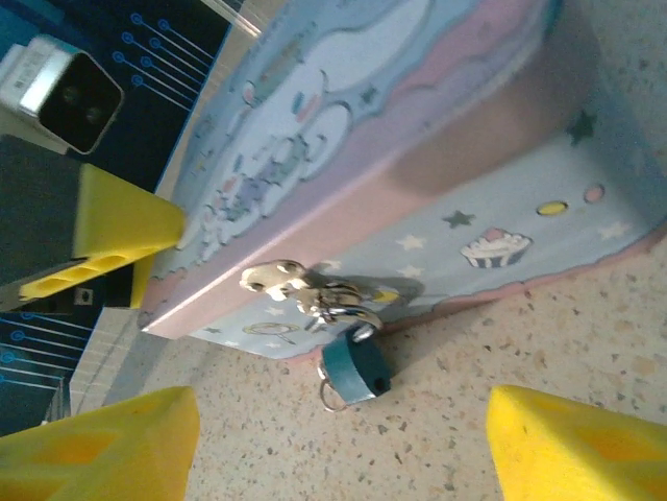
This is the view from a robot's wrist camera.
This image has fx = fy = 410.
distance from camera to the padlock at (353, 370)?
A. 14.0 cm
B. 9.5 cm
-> A
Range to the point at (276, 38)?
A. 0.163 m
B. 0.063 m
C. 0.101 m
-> A
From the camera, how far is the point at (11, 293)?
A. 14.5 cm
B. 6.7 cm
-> A
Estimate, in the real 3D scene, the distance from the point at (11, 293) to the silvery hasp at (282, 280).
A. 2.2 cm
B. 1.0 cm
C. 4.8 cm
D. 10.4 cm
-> D
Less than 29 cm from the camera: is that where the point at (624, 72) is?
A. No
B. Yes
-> B
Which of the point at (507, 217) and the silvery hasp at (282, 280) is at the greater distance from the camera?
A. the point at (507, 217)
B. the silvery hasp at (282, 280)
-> B
